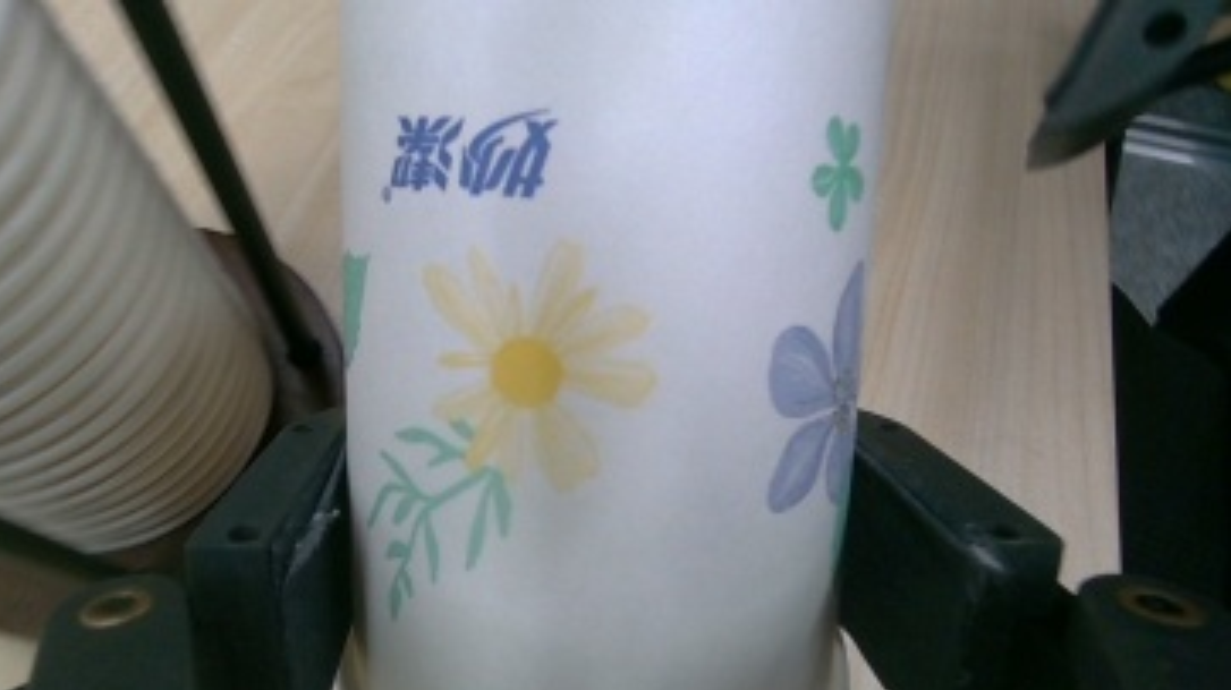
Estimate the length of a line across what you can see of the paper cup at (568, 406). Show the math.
True size ≈ 4.4 cm
Endpoints: (348, 406), (855, 406)
Size in pixels = 855 - 348 = 507 px
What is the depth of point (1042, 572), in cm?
6.0
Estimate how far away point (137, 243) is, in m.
0.115
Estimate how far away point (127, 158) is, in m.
0.113
